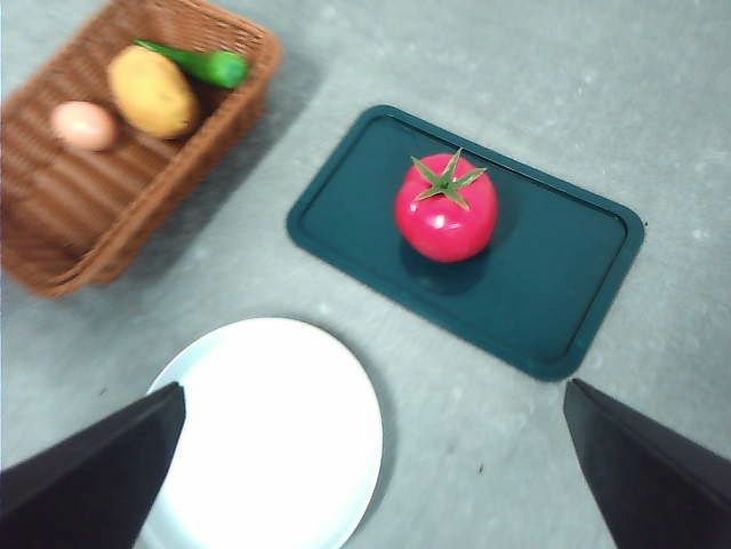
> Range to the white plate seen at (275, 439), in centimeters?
38 centimeters
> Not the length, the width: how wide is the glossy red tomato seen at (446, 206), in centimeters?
8 centimeters
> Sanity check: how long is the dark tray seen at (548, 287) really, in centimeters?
27 centimeters
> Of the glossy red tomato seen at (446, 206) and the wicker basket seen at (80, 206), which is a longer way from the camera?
the wicker basket
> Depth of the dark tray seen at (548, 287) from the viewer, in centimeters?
41 centimeters
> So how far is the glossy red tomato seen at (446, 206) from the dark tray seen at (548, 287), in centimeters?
11 centimeters
